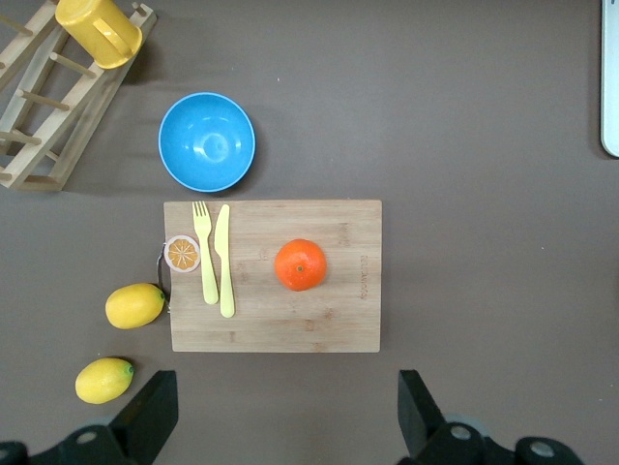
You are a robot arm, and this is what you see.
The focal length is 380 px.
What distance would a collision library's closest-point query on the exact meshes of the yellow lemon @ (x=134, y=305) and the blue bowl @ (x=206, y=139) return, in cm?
16
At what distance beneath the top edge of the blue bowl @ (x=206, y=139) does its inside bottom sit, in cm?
4
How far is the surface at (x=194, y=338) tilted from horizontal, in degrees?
2
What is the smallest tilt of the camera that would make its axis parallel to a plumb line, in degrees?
6
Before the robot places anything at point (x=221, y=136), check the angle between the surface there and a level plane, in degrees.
9
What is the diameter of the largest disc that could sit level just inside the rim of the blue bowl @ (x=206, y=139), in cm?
12
